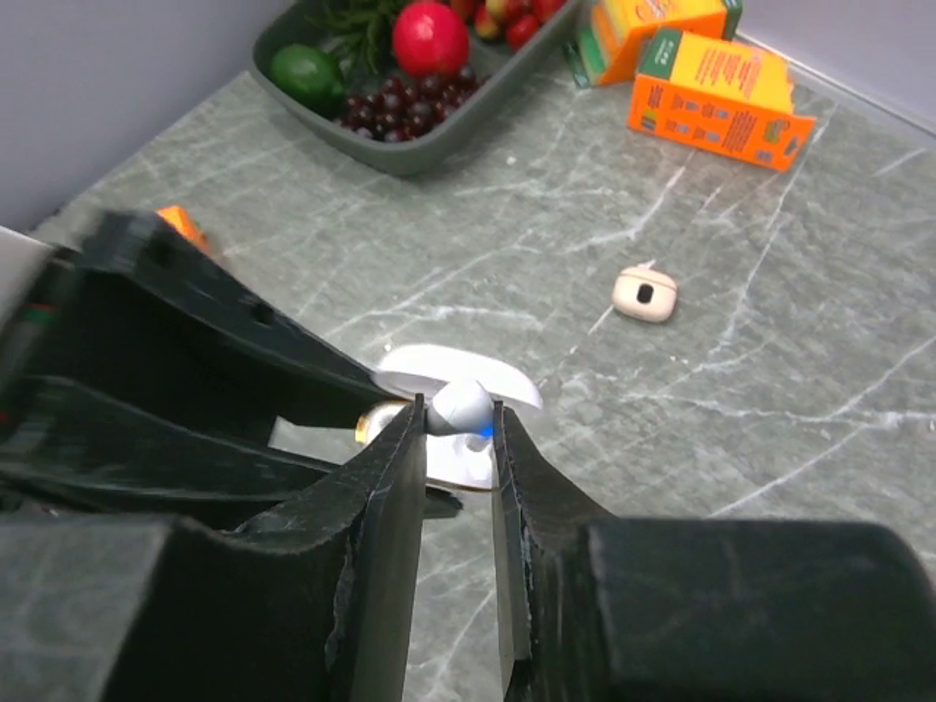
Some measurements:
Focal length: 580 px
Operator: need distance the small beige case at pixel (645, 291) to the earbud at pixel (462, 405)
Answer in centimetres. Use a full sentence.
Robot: The 3D distance between the small beige case at pixel (645, 291) and the earbud at pixel (462, 405) comes to 38.4 centimetres.
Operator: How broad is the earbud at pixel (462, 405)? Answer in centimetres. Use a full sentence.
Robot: The physical width of the earbud at pixel (462, 405) comes out to 1.6 centimetres.
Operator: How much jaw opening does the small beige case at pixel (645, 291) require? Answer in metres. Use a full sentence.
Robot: The small beige case at pixel (645, 291) is approximately 0.052 metres in width.
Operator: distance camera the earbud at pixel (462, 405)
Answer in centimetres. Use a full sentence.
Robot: The distance from the camera to the earbud at pixel (462, 405) is 14.3 centimetres.
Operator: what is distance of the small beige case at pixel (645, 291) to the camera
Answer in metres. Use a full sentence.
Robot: The small beige case at pixel (645, 291) has a depth from the camera of 0.492 metres.
